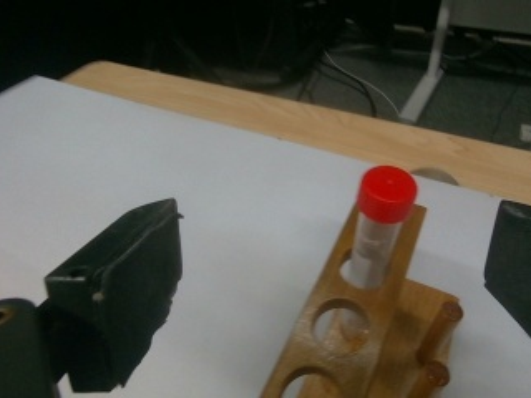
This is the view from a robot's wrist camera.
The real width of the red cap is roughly two centimetres.
